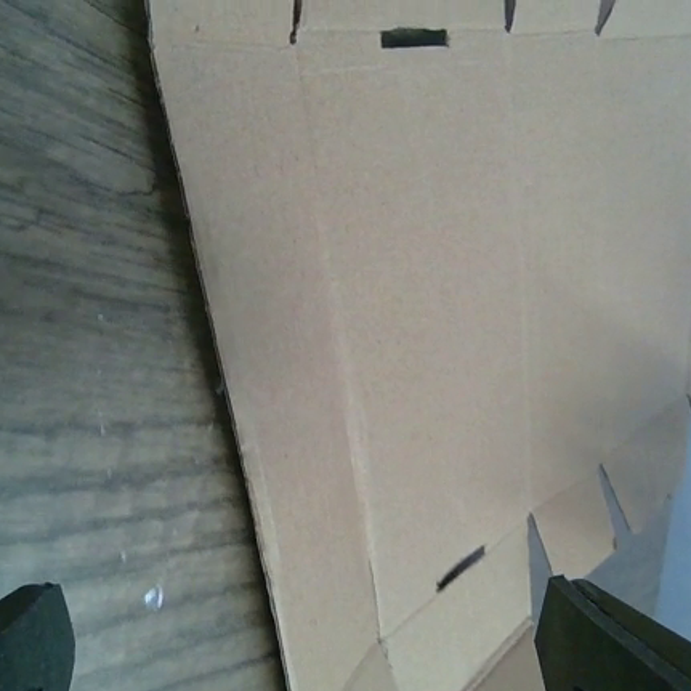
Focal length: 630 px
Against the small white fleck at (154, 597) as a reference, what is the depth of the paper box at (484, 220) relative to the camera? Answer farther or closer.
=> farther
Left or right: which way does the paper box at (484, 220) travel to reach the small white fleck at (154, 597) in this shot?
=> left
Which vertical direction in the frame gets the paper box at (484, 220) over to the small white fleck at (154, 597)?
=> down
